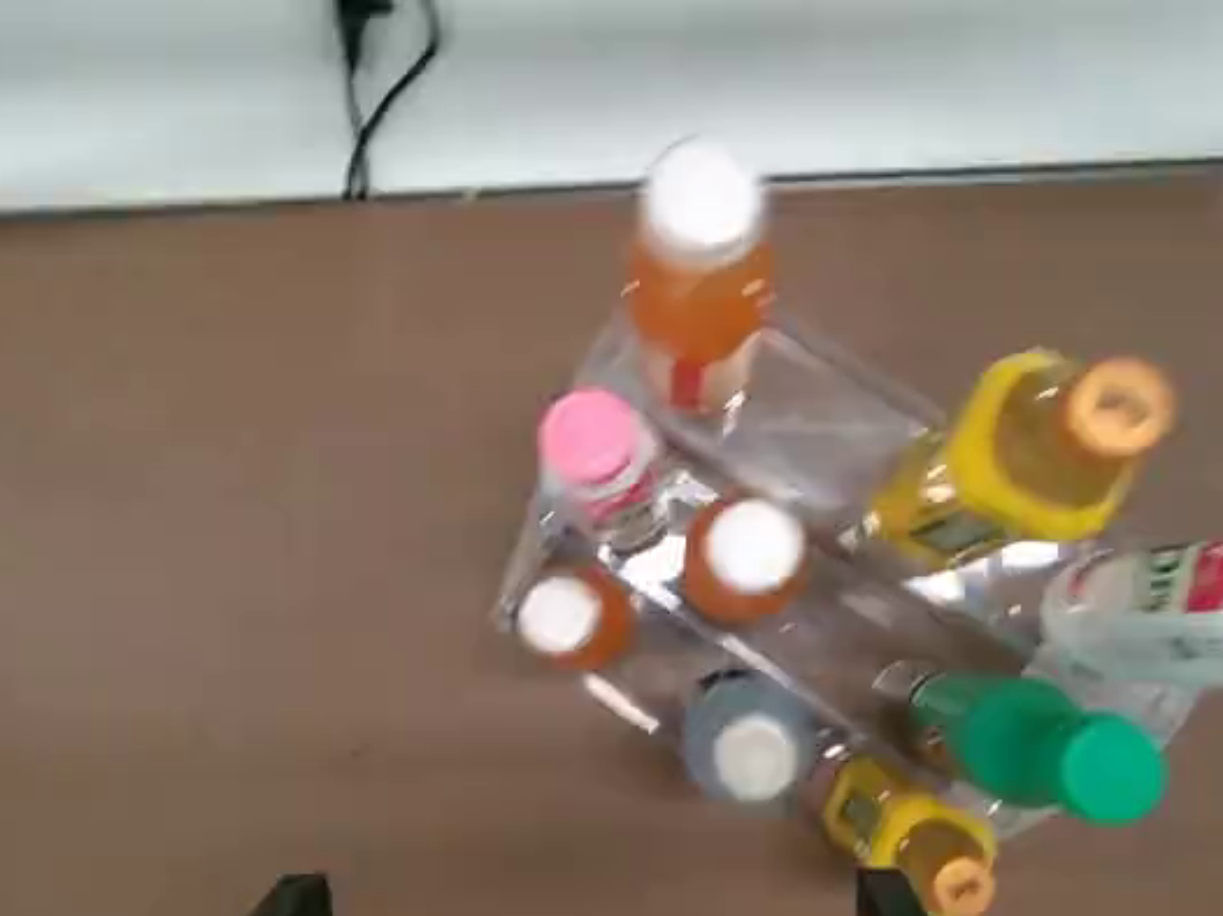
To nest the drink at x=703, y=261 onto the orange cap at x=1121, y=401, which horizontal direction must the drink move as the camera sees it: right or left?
right
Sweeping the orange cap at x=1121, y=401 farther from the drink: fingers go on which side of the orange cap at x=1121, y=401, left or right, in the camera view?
left
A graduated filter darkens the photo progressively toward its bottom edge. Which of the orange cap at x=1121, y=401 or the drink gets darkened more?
the orange cap
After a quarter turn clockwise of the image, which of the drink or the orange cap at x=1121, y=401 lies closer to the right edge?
the drink
